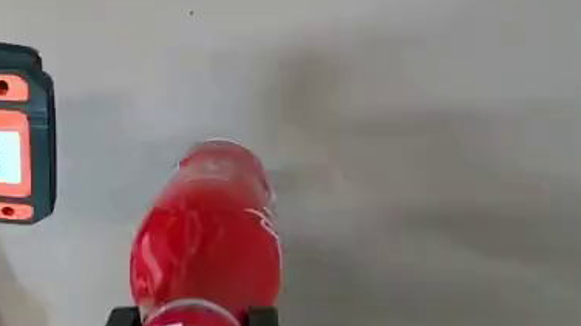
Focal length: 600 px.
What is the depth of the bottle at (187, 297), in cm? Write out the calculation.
Real size ≈ 4.0 cm
Opposite edges: (134, 296), (274, 300)
Size in the image = √((274 − 134)² + (300 − 296)²) = 140 px
Distance from the camera = focal length × real size ÷ size in the image = 600 × 4.0 ÷ 140 = 17.1 cm
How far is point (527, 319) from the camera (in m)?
0.36
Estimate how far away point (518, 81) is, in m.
0.36
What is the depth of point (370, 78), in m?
0.42
